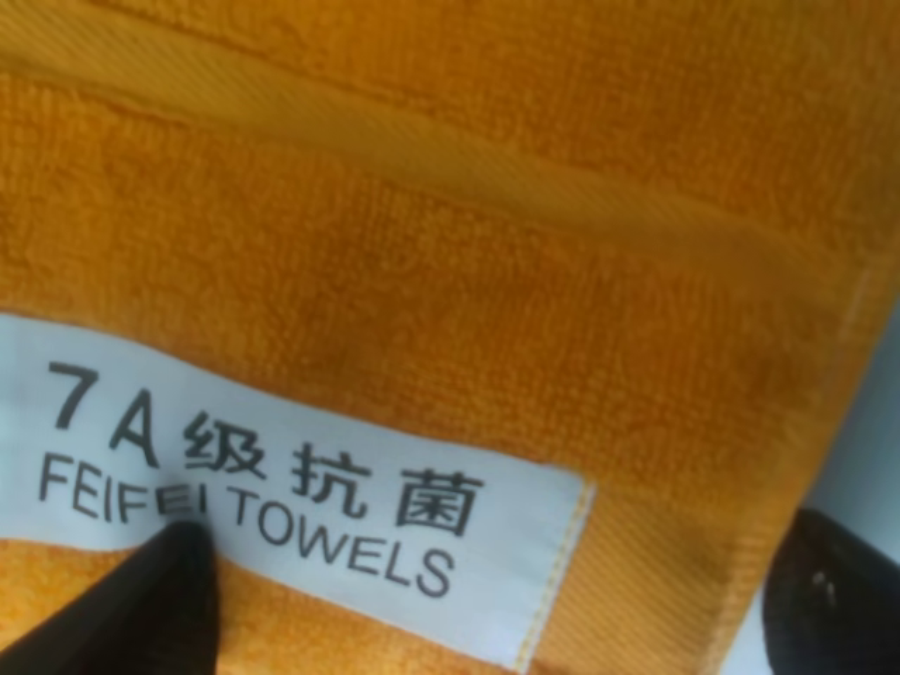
### What's the spacing between the jaw tips and the white label at (283, 508)? A rough figure will do. Reply in plain English.
Straight-line range from the fingertips to the white label at (283, 508): 3 centimetres.

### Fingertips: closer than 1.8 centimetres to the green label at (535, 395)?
No green label in view, so I can't say.

